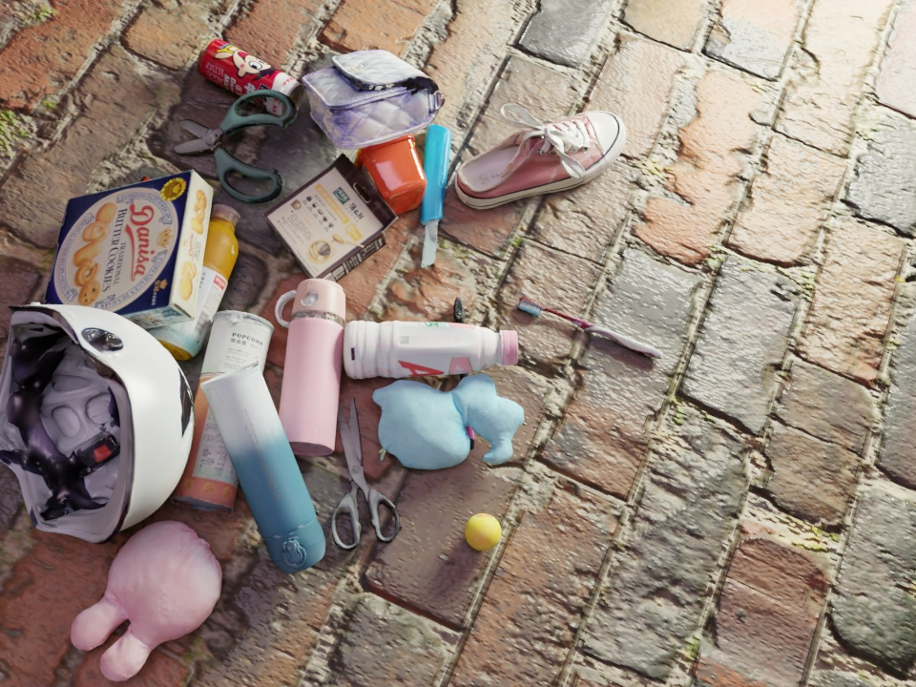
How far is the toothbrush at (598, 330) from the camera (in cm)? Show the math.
Edges: (518, 303), (661, 357)
Real size across the line of sight ≈ 18.5 cm
Apparent size = sqrt((661 - 518)^2 + (357 - 303)^2) = 153 px
Focal length ≈ 880 px
Distance = focal length * real size / apparent size = 880 * 18.5 / 153 = 106.4 cm
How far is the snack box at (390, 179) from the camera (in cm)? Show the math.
Edges: (381, 143), (404, 213)
Real size across the line of sight ≈ 9.0 cm
Apparent size = sqrt((404 - 381)^2 + (213 - 143)^2) = 74 px
Distance = focal length * real size / apparent size = 880 * 9.0 / 74 = 107.0 cm
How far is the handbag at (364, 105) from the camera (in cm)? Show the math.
Edges: (308, 97), (443, 98)
Real size across the line of sight ≈ 16.5 cm
Apparent size = sqrt((443 - 308)^2 + (98 - 97)^2) = 135 px
Distance = focal length * real size / apparent size = 880 * 16.5 / 135 = 107.6 cm
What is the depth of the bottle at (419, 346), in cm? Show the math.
Edges: (342, 350), (519, 350)
Real size across the line of sight ≈ 20.3 cm
Apparent size = 519 - 342 = 177 px
Distance = focal length * real size / apparent size = 880 * 20.3 / 177 = 100.9 cm
